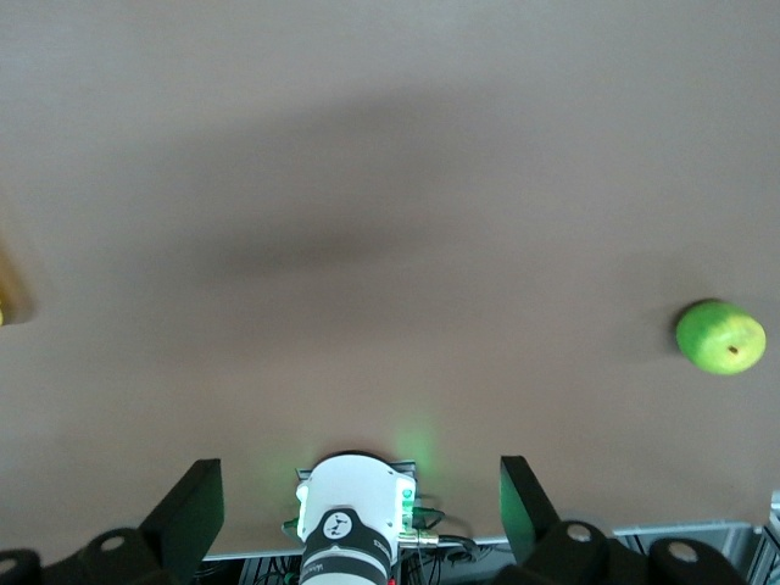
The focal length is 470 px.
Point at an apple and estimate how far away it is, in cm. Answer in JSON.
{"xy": [719, 335], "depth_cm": 51.6}
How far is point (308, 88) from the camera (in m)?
0.464
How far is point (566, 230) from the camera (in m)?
0.528
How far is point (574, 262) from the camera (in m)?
0.546
